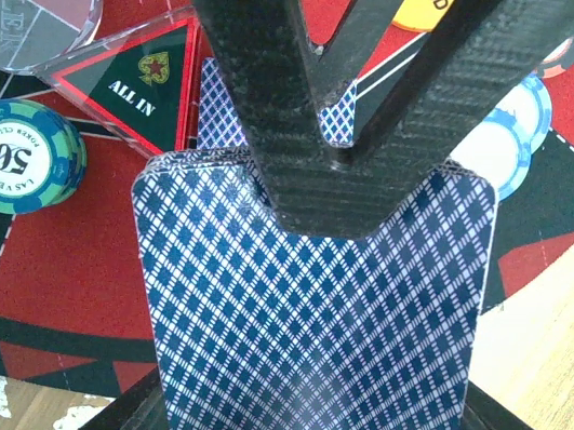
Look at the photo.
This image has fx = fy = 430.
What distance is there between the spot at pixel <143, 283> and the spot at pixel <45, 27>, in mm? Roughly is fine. 105 mm
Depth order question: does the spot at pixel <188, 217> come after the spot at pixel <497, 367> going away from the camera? No
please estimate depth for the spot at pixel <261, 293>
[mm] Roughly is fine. 74 mm
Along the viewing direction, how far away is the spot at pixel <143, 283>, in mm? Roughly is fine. 175 mm
